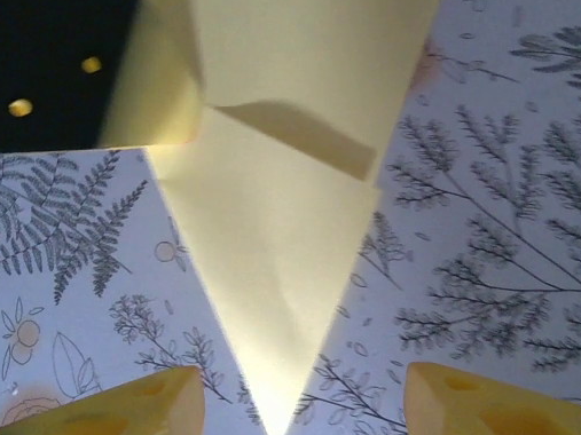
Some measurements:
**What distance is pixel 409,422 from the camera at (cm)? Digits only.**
9.0

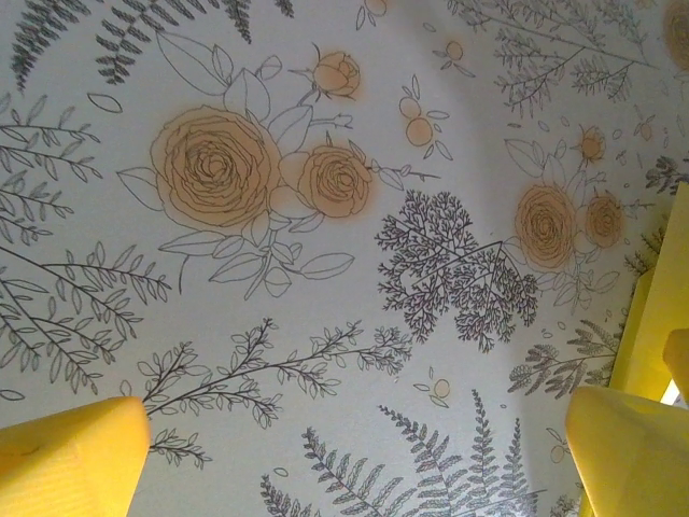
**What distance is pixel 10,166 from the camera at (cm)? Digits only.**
11.2

